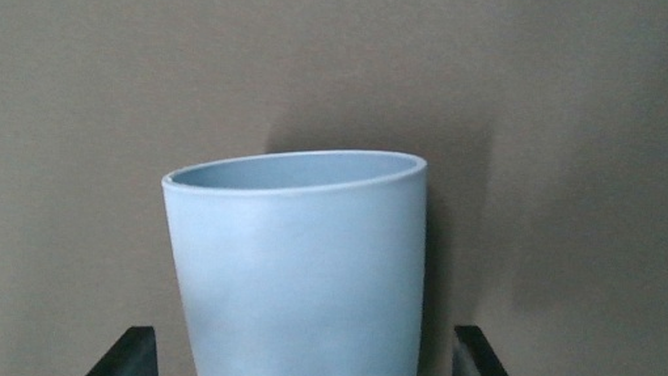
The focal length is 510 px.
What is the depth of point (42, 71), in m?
0.226
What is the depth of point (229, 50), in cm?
20.5
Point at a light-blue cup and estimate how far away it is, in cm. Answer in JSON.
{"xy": [296, 245], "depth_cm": 13.1}
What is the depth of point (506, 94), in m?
0.181
